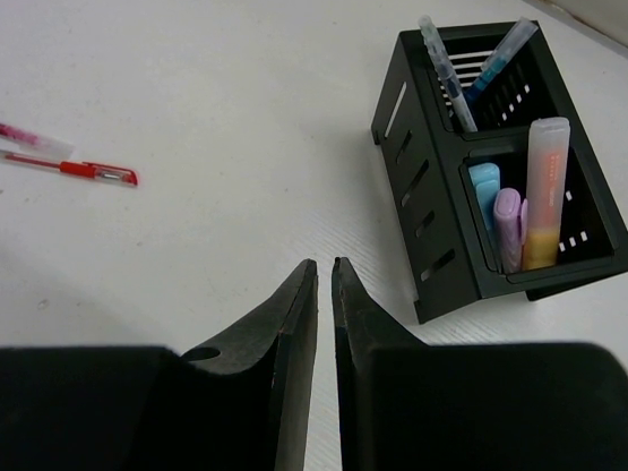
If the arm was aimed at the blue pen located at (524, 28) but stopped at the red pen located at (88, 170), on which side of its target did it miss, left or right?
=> left
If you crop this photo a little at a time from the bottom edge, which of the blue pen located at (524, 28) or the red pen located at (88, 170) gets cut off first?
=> the red pen
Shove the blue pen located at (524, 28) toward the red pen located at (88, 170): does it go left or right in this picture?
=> left
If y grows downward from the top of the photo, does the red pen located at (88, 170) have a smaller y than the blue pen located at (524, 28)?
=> no
